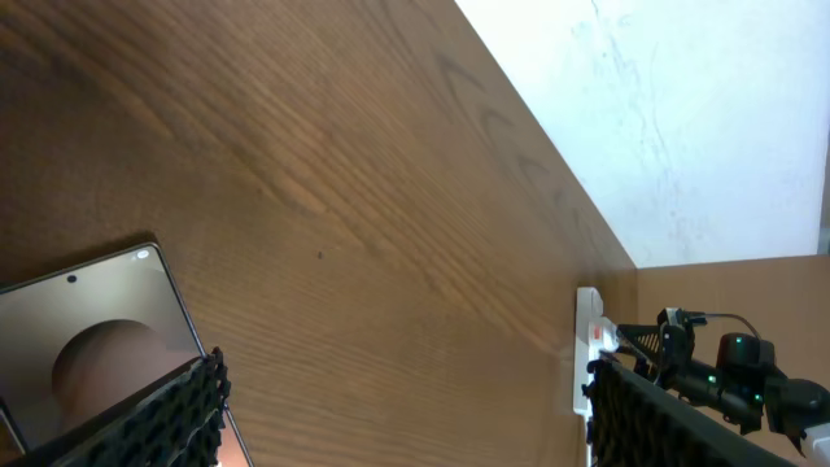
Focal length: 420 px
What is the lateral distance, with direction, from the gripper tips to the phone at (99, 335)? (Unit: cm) 15 cm left
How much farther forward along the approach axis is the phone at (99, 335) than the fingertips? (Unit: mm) 85 mm
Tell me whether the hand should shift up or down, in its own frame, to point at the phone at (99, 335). down
